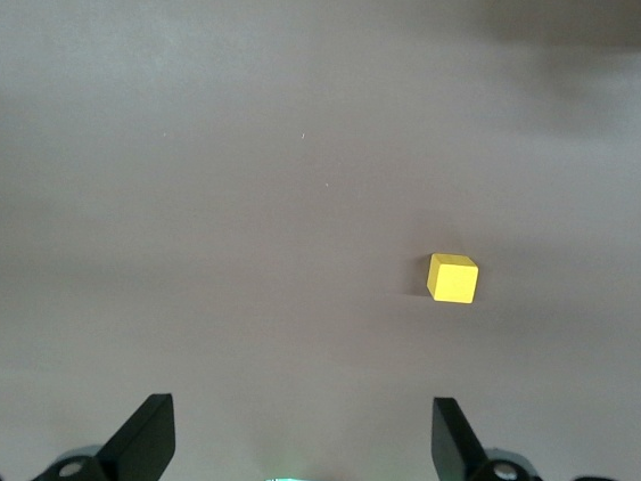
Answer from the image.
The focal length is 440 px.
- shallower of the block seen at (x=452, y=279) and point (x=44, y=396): block seen at (x=452, y=279)
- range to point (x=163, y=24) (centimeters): 53.0
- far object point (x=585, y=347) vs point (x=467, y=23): point (x=585, y=347)
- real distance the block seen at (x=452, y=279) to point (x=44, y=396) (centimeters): 62.1
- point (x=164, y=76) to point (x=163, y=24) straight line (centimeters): 5.9
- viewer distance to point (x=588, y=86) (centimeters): 52.6
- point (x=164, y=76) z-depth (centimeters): 54.5
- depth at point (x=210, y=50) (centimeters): 53.6
